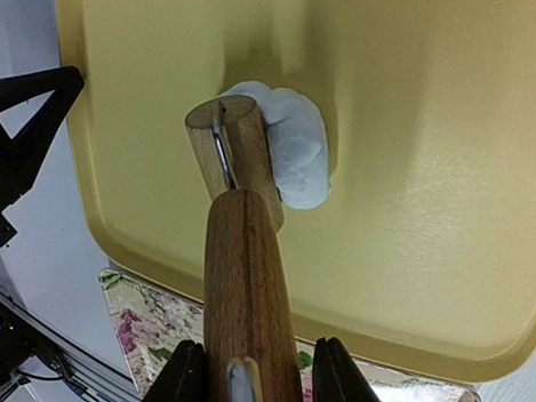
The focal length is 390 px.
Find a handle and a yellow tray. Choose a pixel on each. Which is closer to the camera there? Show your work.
Handle: pixel (247, 323), depth ≈ 8.7 cm
Yellow tray: pixel (469, 69), depth ≈ 14.0 cm
Compare the depths: 8.7 < 14.0
Closer: handle
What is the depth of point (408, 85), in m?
0.153
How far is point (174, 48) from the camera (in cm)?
19.2
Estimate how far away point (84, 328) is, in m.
0.393
